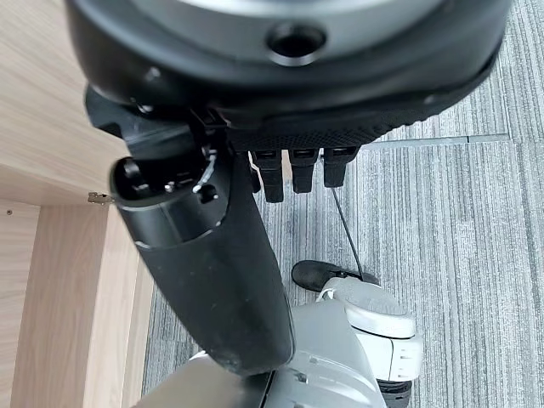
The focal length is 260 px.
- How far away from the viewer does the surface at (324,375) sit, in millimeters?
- ~114 mm
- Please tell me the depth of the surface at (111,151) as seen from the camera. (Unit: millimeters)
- ~357 mm
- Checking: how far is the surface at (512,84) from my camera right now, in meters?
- ~0.551 m
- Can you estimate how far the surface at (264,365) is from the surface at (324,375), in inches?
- ~1.3 in
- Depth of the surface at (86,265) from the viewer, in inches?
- ~23.1 in
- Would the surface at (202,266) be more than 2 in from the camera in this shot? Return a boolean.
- true
